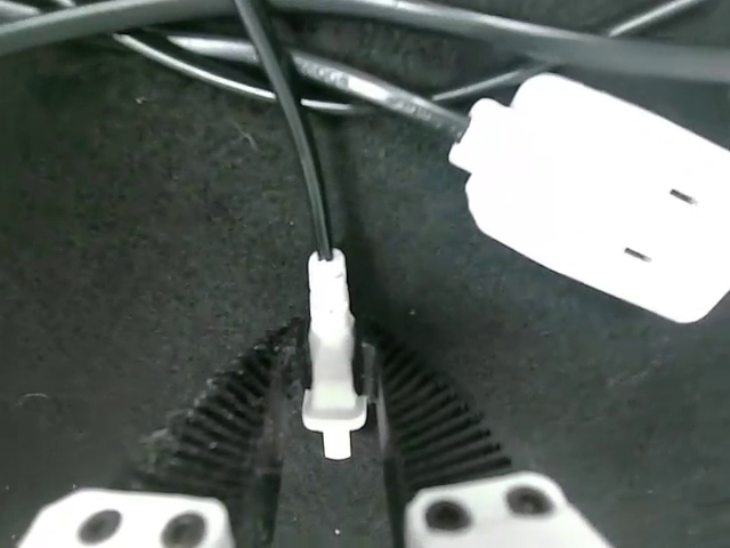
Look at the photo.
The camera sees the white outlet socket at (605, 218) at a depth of 3.7 in.
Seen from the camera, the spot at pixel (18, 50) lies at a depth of 3.9 in.
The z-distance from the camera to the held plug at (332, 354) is 4.7 in.
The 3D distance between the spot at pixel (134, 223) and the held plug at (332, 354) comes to 2.1 in.
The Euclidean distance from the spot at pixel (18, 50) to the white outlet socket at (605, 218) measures 4.5 in.
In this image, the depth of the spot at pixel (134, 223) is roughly 4.6 in.
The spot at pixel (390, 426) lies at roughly 3.8 in from the camera.
